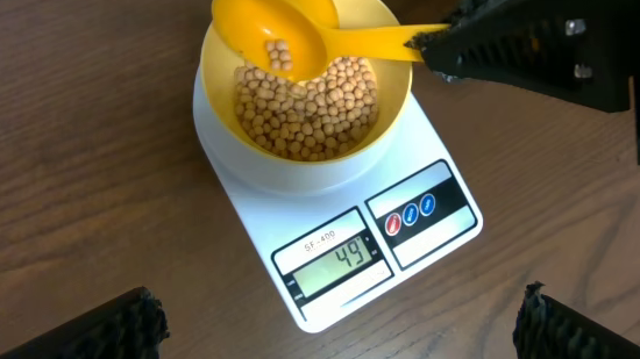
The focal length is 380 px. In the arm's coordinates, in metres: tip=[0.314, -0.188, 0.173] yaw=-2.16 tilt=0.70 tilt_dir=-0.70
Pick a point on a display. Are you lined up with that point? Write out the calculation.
Display: at (339, 256)
Where the gripper would land if lowered vertically: (316, 290)
Gap right in the image ≈ 0.015 m
Gap up in the image ≈ 0.023 m
Image right, in the arm's axes = (cos(yaw), sin(yaw)) = (cos(-2.16), sin(-2.16)) = (-0.556, -0.831)
Image up, in the arm's axes = (-sin(yaw), cos(yaw)) = (0.831, -0.556)
Move = gap right × image right + gap up × image up = 0.015 × (-0.556, -0.831) + 0.023 × (0.831, -0.556) = (0.011, -0.025) m
New position = tip + move = (0.314, -0.188) + (0.011, -0.025) = (0.325, -0.213) m
Distance to move = √(0.011² + (-0.025)²) = 0.027 m
Lined up (within 0.02 m)? 0.027 ≥ 0.02, so no
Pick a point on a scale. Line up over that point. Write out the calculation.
Scale: at (315, 200)
Where the gripper would land if lowered vertically: (316, 290)
Gap right in the image ≈ -0.002 m
Gap up in the image ≈ 0.059 m
Image right, in the arm's axes = (cos(yaw), sin(yaw)) = (cos(-2.16), sin(-2.16)) = (-0.556, -0.831)
Image up, in the arm's axes = (-sin(yaw), cos(yaw)) = (0.831, -0.556)
Move = gap right × image right + gap up × image up = -0.002 × (-0.556, -0.831) + 0.059 × (0.831, -0.556) = (0.050, -0.031) m
New position = tip + move = (0.314, -0.188) + (0.050, -0.031) = (0.364, -0.219) m
Distance to move = √(0.050² + (-0.031)²) = 0.059 m
Already lined up (within 0.02 m)? 0.059 ≥ 0.02, so no
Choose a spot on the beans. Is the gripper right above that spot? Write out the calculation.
Beans: at (311, 106)
Where the gripper would land if lowered vertically: (316, 290)
Gap right in the image ≈ -0.007 m
Gap up in the image ≈ 0.113 m
Image right, in the arm's axes = (cos(yaw), sin(yaw)) = (cos(-2.16), sin(-2.16)) = (-0.556, -0.831)
Image up, in the arm's axes = (-sin(yaw), cos(yaw)) = (0.831, -0.556)
Move = gap right × image right + gap up × image up = -0.007 × (-0.556, -0.831) + 0.113 × (0.831, -0.556) = (0.098, -0.057) m
New position = tip + move = (0.314, -0.188) + (0.098, -0.057) = (0.412, -0.245) m
Distance to move = √(0.098² + (-0.057)²) = 0.113 m
Lined up (within 0.02 m)? 0.113 ≥ 0.02, so no
